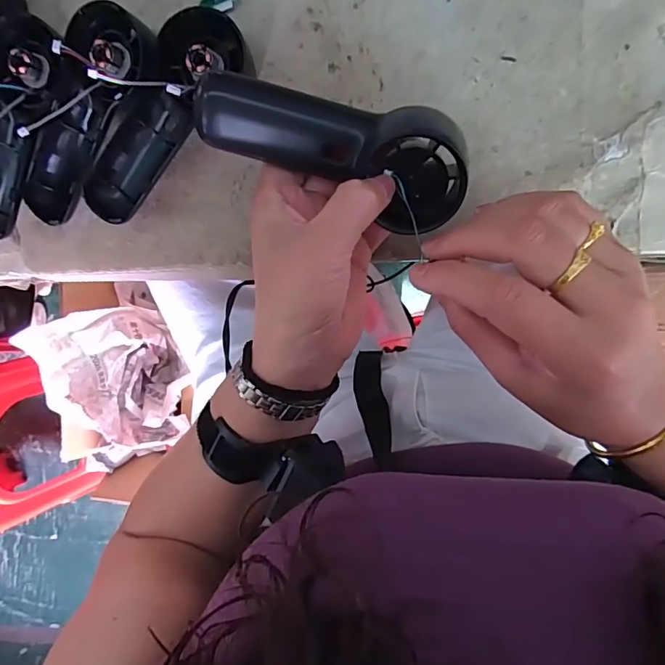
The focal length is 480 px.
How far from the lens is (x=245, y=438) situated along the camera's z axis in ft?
0.922

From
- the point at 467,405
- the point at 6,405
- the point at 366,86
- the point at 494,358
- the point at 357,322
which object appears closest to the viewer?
the point at 494,358

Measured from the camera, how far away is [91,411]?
0.757 metres

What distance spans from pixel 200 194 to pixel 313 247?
5.91 inches

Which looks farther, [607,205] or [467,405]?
[467,405]

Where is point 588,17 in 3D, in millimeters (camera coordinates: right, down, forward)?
(162, -199, 300)

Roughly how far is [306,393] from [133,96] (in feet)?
0.744

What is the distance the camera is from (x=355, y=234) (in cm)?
23.6

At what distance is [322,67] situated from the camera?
32.5cm

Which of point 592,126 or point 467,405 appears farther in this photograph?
point 467,405

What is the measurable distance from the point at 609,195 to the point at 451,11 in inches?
6.21

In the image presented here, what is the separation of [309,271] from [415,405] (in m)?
0.177

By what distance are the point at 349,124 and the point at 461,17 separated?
0.452 feet

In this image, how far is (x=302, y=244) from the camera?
0.241 metres

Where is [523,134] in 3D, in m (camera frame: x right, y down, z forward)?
(0.125, -0.130, 0.312)

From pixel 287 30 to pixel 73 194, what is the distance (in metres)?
0.189

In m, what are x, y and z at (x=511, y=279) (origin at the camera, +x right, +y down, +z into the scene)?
(0.075, -0.022, 0.198)

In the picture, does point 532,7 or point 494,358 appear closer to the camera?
point 494,358

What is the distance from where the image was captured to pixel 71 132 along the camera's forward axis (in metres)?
0.337

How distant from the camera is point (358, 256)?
301 millimetres

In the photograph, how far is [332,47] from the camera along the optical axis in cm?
32.3

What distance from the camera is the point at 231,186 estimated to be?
1.119 ft

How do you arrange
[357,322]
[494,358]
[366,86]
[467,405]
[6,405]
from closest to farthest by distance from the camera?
[494,358], [357,322], [366,86], [467,405], [6,405]
